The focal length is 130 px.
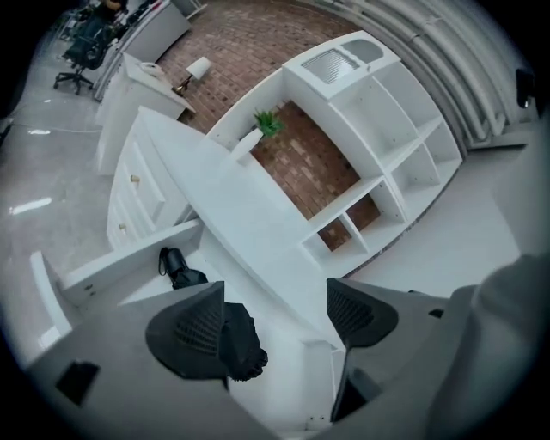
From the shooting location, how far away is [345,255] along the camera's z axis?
0.673 meters

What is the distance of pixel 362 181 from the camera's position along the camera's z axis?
24.64 inches

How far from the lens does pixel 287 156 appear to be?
0.801 m

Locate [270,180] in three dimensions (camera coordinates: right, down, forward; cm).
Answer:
(-3.6, -23.9, 77.6)

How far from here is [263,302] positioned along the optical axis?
0.292m

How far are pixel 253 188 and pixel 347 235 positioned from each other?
2.346 ft

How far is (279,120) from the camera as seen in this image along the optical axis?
2.459 feet

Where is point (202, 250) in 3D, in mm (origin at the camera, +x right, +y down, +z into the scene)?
(-191, 82, 306)

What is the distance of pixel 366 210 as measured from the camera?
78.8 centimetres

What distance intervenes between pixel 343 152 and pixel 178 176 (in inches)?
31.71

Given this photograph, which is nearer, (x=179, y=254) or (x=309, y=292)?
(x=179, y=254)

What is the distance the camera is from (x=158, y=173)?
0.236 metres

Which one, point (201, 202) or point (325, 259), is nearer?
point (201, 202)

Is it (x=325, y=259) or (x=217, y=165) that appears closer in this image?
(x=217, y=165)

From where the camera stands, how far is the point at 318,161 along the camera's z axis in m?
0.778

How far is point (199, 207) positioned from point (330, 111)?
65.6 centimetres

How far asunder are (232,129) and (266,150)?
26.4 centimetres

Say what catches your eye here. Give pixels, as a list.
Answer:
- umbrella [243,342]
